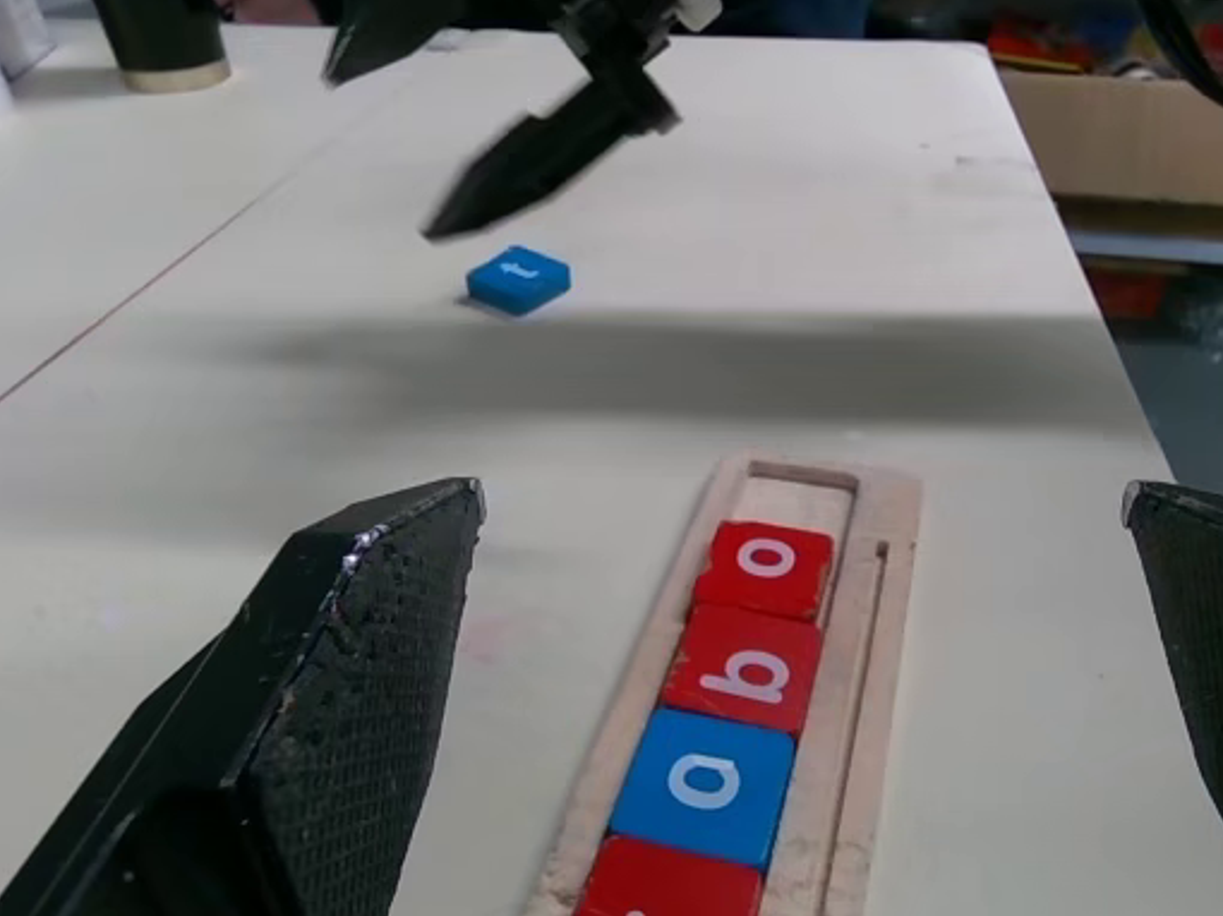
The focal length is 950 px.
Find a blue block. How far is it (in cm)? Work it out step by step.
Location: (706, 782)
Edges: (632, 766), (783, 804)
Apparent size = √((783 − 632)² + (804 − 766)²) = 156 px
True size ≈ 3.2 cm
Distance from the camera = focal length × true size / apparent size = 950 × 3.2 / 156 = 19.5 cm
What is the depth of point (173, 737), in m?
0.059
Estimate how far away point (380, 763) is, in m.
0.075
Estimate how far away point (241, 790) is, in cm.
5.7
